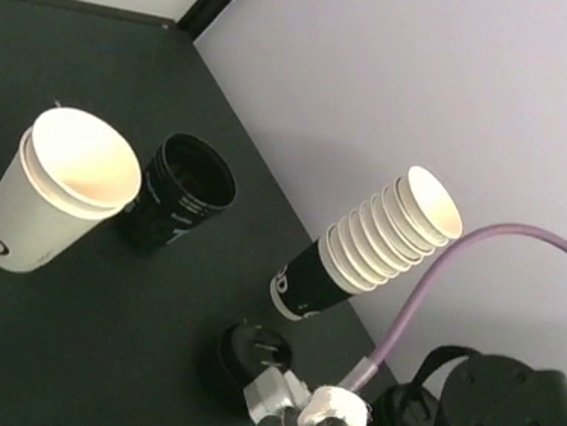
how far away is the surface at (473, 406) from the camera in this shot
In inches, please. Roughly is fine. Answer in JSON. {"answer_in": 12}
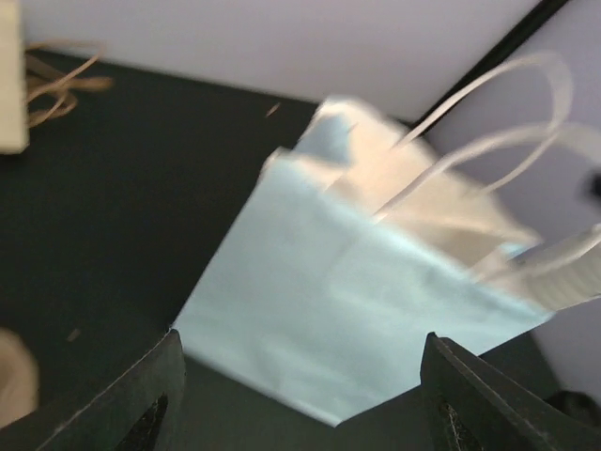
how far away is the surface at (39, 180) from the camera in this shot
In inches, please. Roughly is fine. Answer in JSON. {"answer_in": 15}
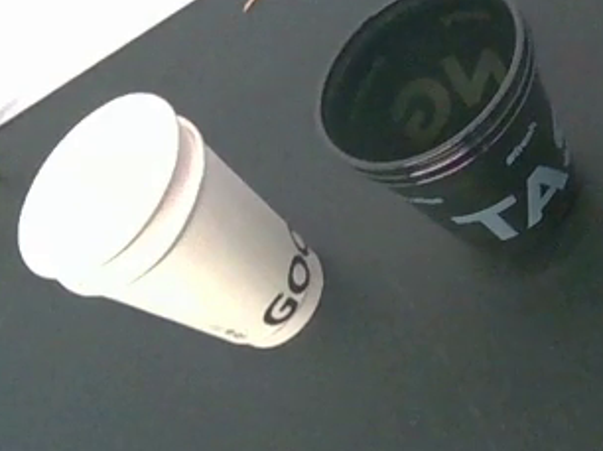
how far away is the surface at (67, 223) from the camera in this shot
In inches, please. Roughly is fine. Answer in JSON. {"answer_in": 13}
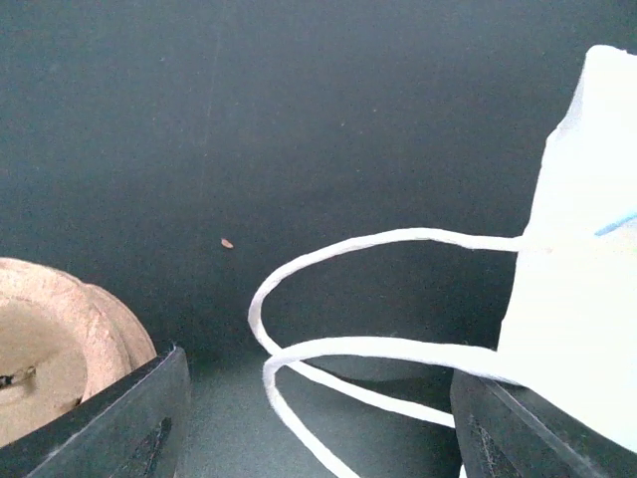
how far away is the surface at (251, 126) from the camera in this shot
In inches, please. Roughly is fine. Answer in JSON. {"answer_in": 7}
